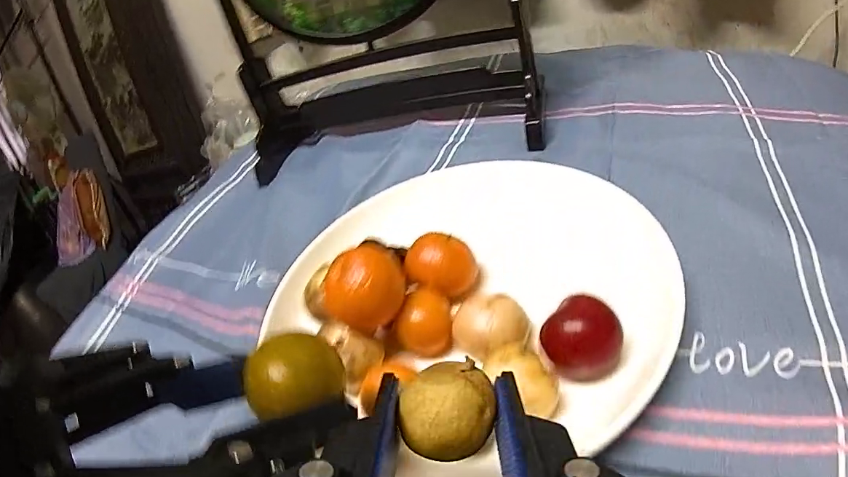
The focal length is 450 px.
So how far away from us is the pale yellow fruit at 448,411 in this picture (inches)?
4.1 inches
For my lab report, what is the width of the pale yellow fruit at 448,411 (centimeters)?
2.3 centimeters
